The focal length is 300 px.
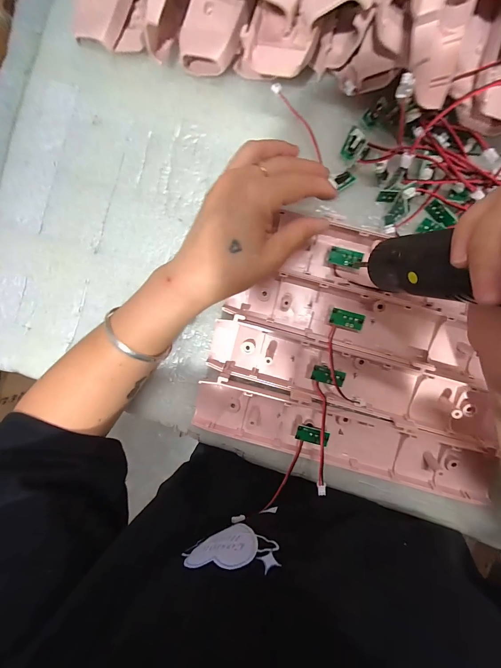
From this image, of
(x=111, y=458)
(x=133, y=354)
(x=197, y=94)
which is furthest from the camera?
(x=197, y=94)

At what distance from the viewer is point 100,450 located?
0.246 metres

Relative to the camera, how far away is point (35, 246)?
30.7 centimetres

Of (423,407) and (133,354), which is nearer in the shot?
(133,354)

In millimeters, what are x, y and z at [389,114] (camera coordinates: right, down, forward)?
(126, -198, 268)

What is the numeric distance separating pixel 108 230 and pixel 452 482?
0.410 meters

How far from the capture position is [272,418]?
287 millimetres

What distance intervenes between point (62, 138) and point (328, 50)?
266mm

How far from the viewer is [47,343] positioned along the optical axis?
1.008 ft

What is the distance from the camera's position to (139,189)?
297mm

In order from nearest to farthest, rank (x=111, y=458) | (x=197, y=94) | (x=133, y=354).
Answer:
(x=133, y=354) < (x=111, y=458) < (x=197, y=94)

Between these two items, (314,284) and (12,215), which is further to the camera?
(12,215)

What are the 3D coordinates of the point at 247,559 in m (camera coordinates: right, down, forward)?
(-0.002, 0.129, 0.169)

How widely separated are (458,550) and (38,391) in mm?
395

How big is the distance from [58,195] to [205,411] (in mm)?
266

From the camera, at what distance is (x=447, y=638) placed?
0.249m

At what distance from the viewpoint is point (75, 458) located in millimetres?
217

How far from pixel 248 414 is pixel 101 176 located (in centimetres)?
28.0

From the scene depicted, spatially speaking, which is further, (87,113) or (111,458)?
(87,113)

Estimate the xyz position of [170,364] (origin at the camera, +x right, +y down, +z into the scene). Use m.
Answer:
(-0.080, 0.031, 0.296)

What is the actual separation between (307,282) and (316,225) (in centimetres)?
5.4

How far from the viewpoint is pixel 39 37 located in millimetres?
296

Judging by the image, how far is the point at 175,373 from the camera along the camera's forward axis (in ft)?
0.974
